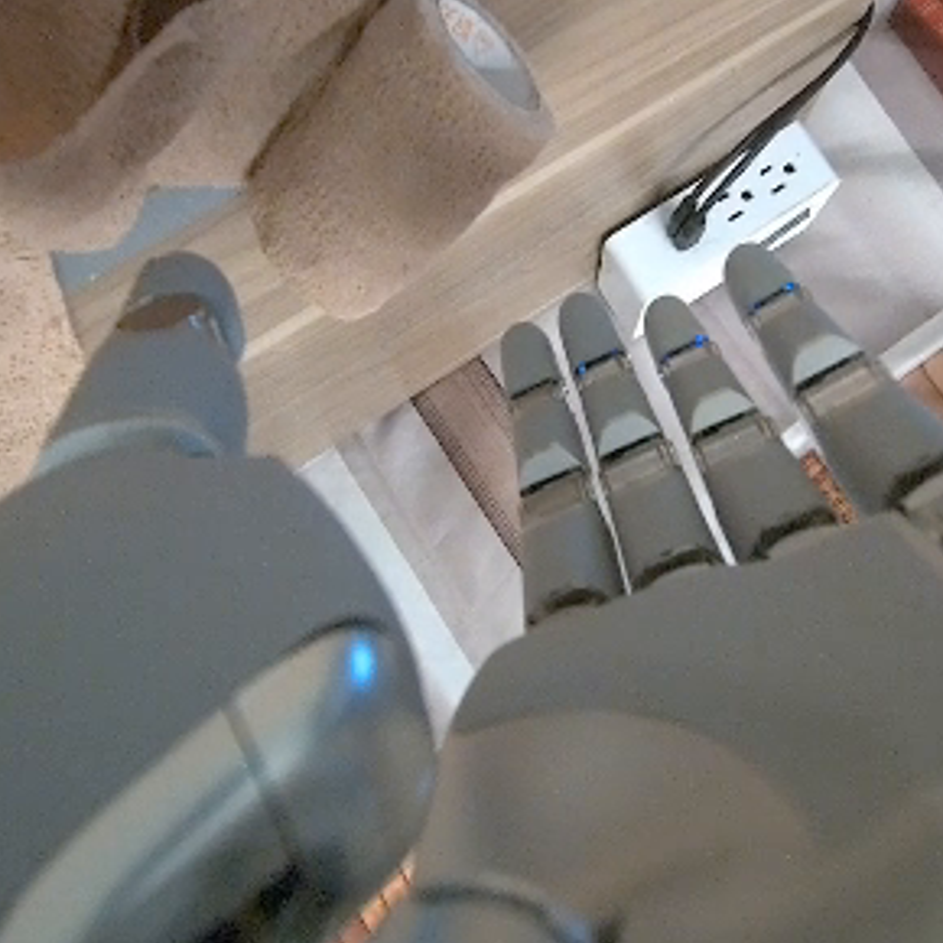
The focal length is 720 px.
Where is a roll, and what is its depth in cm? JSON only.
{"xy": [424, 125], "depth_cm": 16.9}
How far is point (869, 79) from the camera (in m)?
0.465
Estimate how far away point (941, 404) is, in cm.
47.2
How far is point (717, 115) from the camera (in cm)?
36.6
